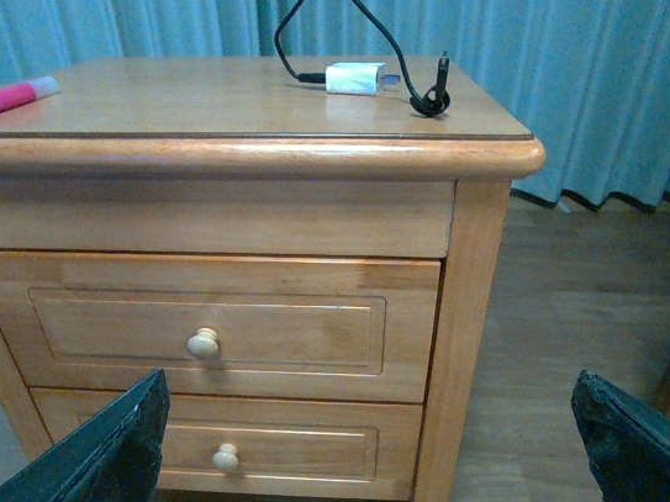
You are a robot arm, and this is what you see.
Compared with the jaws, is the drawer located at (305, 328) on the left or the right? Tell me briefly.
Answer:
left
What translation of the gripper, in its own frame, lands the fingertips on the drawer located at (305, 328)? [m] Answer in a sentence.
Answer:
Go 0.022 metres left, 0.170 metres down and 0.247 metres forward.
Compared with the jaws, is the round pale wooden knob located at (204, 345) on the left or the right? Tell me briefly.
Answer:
left
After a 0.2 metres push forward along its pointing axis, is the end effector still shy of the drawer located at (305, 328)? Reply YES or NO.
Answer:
YES
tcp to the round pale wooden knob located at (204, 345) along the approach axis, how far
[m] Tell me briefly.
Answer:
0.240 metres.
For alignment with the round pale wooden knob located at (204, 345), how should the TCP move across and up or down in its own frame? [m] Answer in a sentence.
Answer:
Go 0.104 metres left and 0.182 metres down.
